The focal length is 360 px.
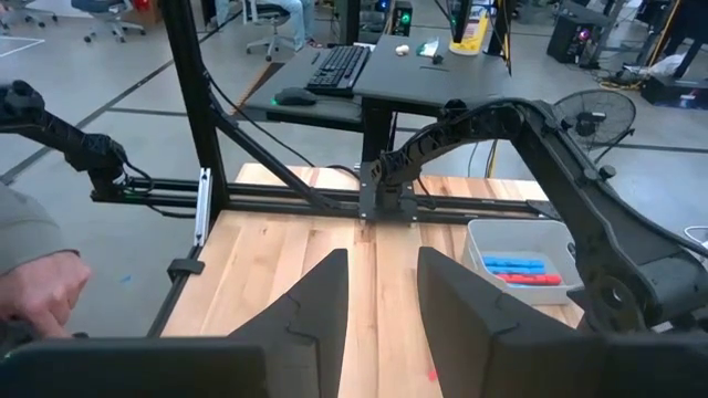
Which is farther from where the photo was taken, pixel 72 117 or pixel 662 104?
pixel 662 104

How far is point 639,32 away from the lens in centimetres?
467.4

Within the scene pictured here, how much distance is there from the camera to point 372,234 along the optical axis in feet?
2.443

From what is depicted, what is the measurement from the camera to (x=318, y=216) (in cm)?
78.3

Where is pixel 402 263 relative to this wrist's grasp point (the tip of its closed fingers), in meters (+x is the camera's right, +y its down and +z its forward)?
(0.088, 0.101, 0.577)

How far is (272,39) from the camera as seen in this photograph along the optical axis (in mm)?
4000

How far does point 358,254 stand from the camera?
699 mm

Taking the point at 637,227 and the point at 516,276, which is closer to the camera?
the point at 637,227

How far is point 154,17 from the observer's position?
4.493m

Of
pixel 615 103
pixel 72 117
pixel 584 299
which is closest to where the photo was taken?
pixel 584 299

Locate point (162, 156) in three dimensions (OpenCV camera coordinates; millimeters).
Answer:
(-1272, -302, 2406)

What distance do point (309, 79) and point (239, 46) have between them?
350.6 centimetres

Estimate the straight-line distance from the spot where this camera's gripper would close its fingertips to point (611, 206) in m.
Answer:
0.304

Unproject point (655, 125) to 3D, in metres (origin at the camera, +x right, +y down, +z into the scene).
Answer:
(2.815, -0.698, 3.271)

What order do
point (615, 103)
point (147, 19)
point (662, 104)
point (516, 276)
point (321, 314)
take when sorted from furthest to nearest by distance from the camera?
point (147, 19) → point (662, 104) → point (615, 103) → point (516, 276) → point (321, 314)

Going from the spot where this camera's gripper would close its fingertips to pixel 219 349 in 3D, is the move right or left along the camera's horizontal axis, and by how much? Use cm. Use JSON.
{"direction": "left", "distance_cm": 2.3}

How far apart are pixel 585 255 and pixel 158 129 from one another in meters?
2.945

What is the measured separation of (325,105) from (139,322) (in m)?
1.182

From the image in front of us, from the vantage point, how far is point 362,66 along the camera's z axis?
125.4 cm

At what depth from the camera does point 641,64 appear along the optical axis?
13.254 ft

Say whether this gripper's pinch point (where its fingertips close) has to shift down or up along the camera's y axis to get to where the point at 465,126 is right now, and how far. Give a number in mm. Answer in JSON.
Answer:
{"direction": "up", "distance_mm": 110}

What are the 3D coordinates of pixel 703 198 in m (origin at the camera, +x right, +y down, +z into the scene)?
(2.402, -0.018, 2.419)

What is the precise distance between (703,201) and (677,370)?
10.866ft

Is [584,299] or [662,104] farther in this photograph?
[662,104]

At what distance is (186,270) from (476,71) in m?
1.014

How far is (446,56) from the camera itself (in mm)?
1233

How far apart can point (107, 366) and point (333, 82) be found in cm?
116.9
